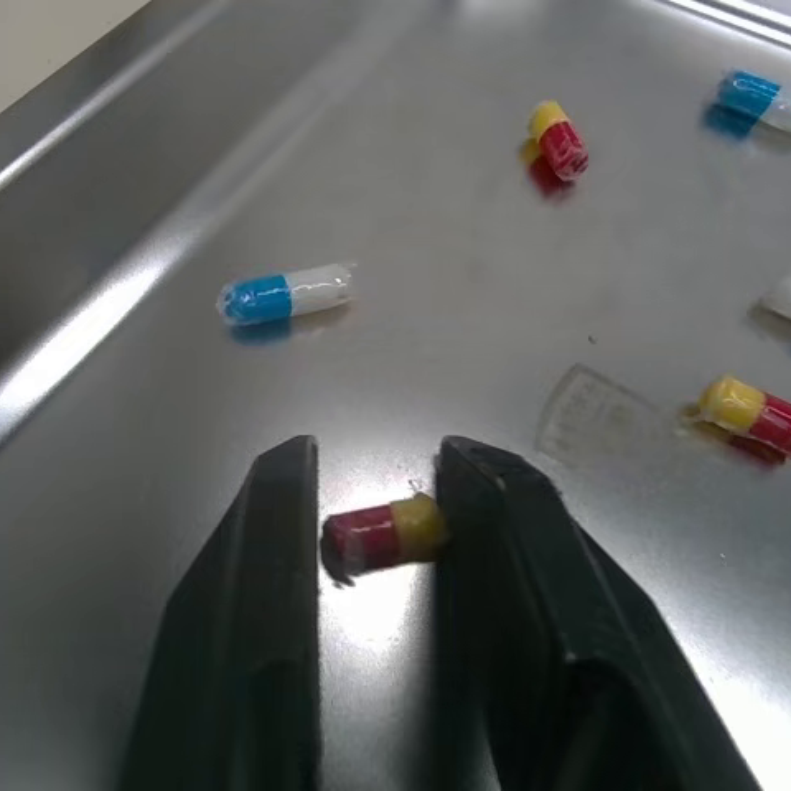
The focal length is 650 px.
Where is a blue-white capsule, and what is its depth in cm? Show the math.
Pixel: (271, 297)
Endpoints: (218, 308), (349, 283)
Span in pixels = √((349 - 218)² + (308 - 283)²) = 133 px
Actual span ≈ 2.4 cm
Distance = focal length · actual span / span in pixels = 650 · 2.4 / 133 = 11.7 cm
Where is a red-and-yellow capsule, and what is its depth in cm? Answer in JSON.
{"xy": [750, 412], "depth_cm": 10.4}
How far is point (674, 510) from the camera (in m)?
0.10
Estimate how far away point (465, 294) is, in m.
0.12
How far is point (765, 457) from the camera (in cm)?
10.6
